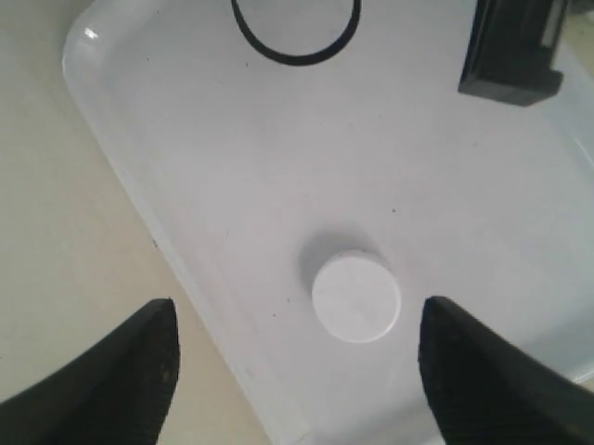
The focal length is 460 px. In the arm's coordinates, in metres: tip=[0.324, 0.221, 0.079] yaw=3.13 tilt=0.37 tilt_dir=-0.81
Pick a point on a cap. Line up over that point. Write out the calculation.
Cap: pixel (357, 296)
Spot straight below the gripper: (351, 257)
Gap right in the picture ~ 0.004 m
Gap up in the picture ~ -0.018 m
Picture right, in the arm's axes = (cos(yaw), sin(yaw)) = (cos(3.13), sin(3.13)) = (-1.000, 0.012)
Picture up, in the arm's axes = (-sin(yaw), cos(yaw)) = (-0.012, -1.000)
Move = gap right * picture right + gap up * picture up = 0.004 * (-1.000, 0.012) + (-0.018) * (-0.012, -1.000) = (-0.004, 0.018) m
New position = tip + move = (0.324, 0.221) + (-0.004, 0.018) = (0.320, 0.239) m
Length of the move = sqrt((-0.004)**2 + 0.018**2) = 0.018 m
Already lined up (within 0.02 m)? 0.018 < 0.02, so yes
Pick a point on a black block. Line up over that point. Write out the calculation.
Black block: pixel (510, 56)
Spot straight below the gripper: (351, 257)
Gap right in the picture ~ 0.047 m
Gap up in the picture ~ 0.071 m
Picture right, in the arm's axes = (cos(yaw), sin(yaw)) = (cos(3.13), sin(3.13)) = (-1.000, 0.012)
Picture up, in the arm's axes = (-sin(yaw), cos(yaw)) = (-0.012, -1.000)
Move = gap right * picture right + gap up * picture up = 0.047 * (-1.000, 0.012) + 0.071 * (-0.012, -1.000) = (-0.048, -0.070) m
New position = tip + move = (0.324, 0.221) + (-0.048, -0.070) = (0.276, 0.151) m
Length of the move = sqrt((-0.048)**2 + (-0.070)**2) = 0.085 m
Already lined up (within 0.02 m)? 0.085 >= 0.02, so no
